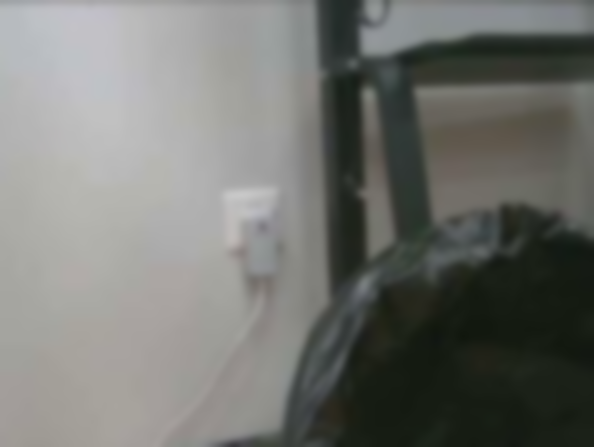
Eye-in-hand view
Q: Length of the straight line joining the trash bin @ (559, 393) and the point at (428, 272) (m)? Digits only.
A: 0.103
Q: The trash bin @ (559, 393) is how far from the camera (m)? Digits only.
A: 0.275
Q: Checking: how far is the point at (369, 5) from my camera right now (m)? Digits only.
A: 1.015
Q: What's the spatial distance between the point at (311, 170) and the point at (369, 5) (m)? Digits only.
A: 0.251
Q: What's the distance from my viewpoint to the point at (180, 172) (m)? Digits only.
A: 0.931
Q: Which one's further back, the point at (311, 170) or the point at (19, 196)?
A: point at (311, 170)
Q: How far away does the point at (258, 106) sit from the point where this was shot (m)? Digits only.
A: 0.967
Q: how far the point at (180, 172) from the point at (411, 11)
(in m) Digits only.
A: 0.427
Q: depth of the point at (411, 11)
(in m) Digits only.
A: 1.047
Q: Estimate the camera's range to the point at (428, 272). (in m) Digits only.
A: 0.218
